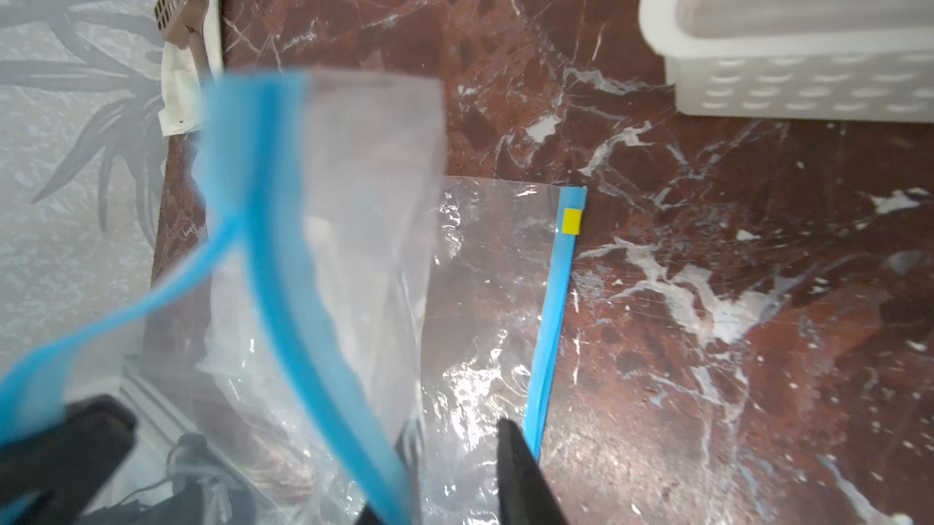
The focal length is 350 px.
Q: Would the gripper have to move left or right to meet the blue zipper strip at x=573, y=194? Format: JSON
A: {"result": "right"}
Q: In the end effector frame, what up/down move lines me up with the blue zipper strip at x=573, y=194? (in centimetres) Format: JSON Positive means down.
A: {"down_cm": -1.8}
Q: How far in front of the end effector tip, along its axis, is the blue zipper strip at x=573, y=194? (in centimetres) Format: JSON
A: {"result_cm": 13.0}
